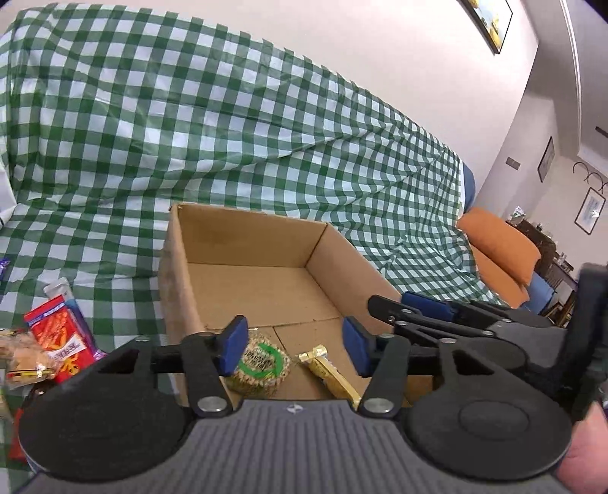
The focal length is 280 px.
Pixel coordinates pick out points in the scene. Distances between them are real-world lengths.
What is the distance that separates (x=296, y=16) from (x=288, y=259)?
0.702 meters

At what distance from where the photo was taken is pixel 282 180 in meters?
0.691

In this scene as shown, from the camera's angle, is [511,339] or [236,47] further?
[236,47]

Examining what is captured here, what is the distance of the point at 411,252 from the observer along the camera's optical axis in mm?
970

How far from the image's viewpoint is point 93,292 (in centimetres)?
32.2

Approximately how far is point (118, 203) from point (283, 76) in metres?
0.475

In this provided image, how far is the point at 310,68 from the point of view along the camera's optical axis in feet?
2.031

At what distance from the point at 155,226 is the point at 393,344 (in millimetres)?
520

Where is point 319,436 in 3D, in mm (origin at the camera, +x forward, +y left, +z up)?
(49, -5, -37)

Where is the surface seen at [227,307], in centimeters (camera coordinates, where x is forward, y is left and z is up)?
(38.6, 9.7, -7.5)

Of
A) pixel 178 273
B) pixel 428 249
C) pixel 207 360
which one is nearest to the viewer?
pixel 207 360

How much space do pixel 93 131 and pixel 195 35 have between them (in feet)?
0.965

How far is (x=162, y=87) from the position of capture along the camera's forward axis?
0.456 m

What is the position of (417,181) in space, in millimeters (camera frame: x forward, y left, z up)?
(997, -464, 280)

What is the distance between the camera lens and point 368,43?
0.745 m

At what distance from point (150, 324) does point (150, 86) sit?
456mm

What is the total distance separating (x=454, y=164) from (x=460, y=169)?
8.2 centimetres

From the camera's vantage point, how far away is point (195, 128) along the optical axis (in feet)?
1.731

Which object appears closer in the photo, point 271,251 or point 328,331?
point 328,331

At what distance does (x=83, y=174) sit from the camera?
0.429 meters

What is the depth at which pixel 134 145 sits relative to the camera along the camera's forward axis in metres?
0.446

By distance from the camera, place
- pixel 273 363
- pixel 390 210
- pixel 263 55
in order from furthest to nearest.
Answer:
pixel 390 210 > pixel 263 55 > pixel 273 363

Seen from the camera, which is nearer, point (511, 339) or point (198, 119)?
point (511, 339)
